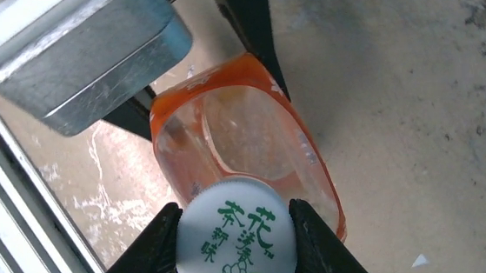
If the white cap at (x=236, y=236) were moved to exactly where the bottle at (x=227, y=123) is, would it look smaller in the photo?
A) no B) yes
Answer:
B
Suppose a cable pulls the bottle at (x=227, y=123) and the white cap at (x=236, y=236) toward the lens at the same speed. Does the white cap at (x=236, y=236) arrive first?
A) yes B) no
Answer:
A
Ranked by vertical place in the image, with rank 1 nearest the top edge, which of the bottle at (x=227, y=123) or the white cap at (x=236, y=236) has the higher-numbered rank?
A) the bottle B) the white cap
Answer:
B
